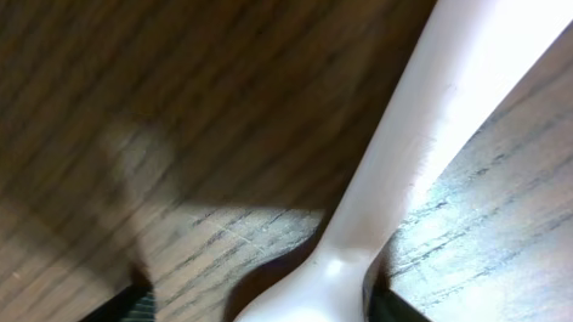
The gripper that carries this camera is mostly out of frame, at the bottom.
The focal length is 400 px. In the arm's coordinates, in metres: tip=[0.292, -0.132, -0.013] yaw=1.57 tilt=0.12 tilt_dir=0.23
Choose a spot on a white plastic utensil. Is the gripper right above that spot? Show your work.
White plastic utensil: pixel (511, 0)
Spot straight below the gripper: (257, 318)
Error right in the image ≈ 0.036 m
Error up in the image ≈ 0.072 m
Image right, in the arm's axes = (cos(yaw), sin(yaw)) = (cos(1.57), sin(1.57)) = (0.001, 1.000)
Image up, in the arm's axes = (-sin(yaw), cos(yaw)) = (-1.000, 0.001)
Move = error right · image right + error up · image up = 0.036 · (0.001, 1.000) + 0.072 · (-1.000, 0.001) = (-0.072, 0.036) m
Goal = tip + move = (0.292, -0.132) + (-0.072, 0.036) = (0.220, -0.096) m
Distance to move = √((-0.072)² + 0.036²) = 0.080 m
Lined up (within 0.02 m)? 0.080 ≥ 0.02, so no
